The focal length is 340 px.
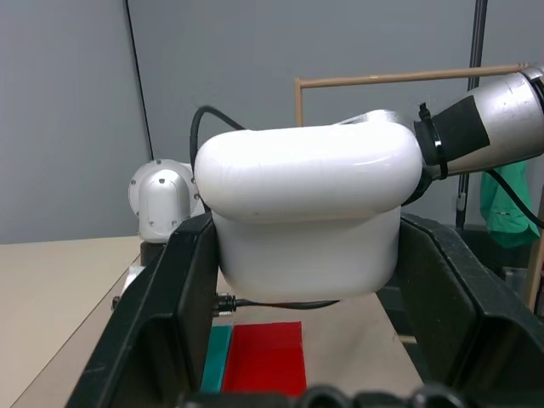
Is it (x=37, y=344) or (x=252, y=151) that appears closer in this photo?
(x=252, y=151)

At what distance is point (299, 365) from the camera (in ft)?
1.050

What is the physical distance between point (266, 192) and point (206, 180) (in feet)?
0.045

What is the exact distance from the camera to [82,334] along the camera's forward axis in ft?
1.300

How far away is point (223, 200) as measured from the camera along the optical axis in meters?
0.074

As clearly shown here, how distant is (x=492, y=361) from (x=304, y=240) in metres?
0.046

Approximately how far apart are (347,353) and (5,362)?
36.6cm

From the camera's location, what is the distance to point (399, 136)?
7.4 cm

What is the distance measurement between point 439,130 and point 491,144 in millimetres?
38

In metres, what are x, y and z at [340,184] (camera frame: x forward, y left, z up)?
(0.072, -0.014, 0.005)

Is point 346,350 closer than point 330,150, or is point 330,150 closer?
point 330,150

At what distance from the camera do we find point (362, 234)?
84 millimetres

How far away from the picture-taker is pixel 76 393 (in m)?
0.053

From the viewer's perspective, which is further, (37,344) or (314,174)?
(37,344)

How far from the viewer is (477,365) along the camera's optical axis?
6.3 cm

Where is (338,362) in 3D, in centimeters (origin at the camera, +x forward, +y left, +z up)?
(32.3, -6.3, -15.2)

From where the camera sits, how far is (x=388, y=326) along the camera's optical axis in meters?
0.366
